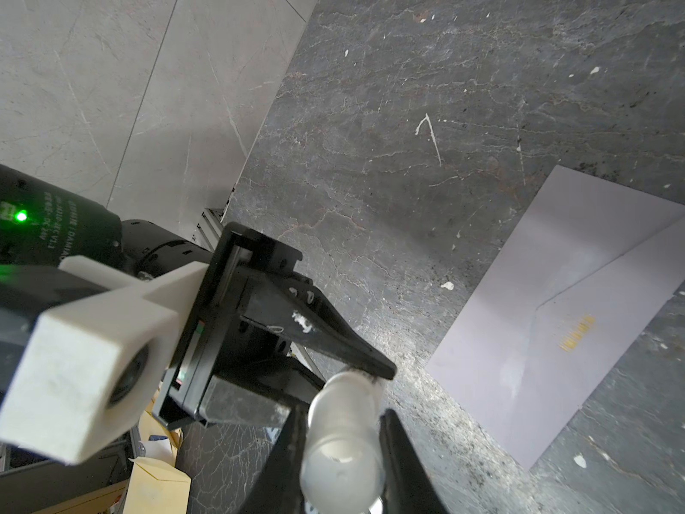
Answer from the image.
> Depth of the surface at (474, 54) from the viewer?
about 32.0 centimetres
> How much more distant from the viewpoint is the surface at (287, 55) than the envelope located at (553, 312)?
about 38.2 centimetres
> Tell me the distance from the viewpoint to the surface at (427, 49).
about 35.9 centimetres
